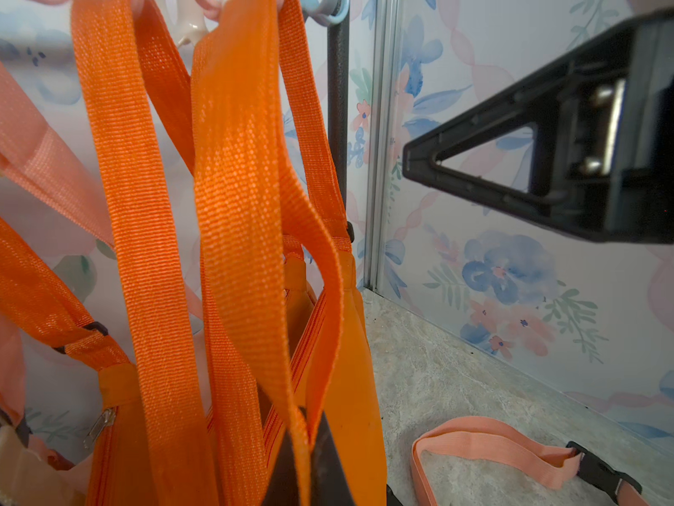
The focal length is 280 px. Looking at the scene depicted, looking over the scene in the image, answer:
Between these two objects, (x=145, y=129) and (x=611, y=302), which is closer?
(x=145, y=129)

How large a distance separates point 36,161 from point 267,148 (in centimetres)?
14.0

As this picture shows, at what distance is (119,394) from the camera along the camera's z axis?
204 mm

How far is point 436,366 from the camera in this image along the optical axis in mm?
549

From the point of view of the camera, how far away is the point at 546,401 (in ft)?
1.638

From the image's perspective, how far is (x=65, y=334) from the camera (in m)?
0.167

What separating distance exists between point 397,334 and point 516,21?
0.517 metres

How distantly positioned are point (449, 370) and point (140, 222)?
565mm

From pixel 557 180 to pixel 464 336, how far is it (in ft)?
2.044

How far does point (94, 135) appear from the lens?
0.089m

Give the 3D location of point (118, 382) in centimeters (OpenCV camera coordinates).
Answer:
(-17.4, 9.6, 20.5)

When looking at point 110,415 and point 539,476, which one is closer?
point 110,415

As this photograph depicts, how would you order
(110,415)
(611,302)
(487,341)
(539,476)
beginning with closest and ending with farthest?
(110,415), (539,476), (611,302), (487,341)

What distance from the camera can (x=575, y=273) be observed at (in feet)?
1.604

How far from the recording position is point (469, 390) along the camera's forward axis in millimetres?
509

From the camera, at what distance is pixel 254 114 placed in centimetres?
6.0

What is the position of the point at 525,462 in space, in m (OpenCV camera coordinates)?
(0.251, 0.263, 0.404)

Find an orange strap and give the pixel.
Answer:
(243, 209)
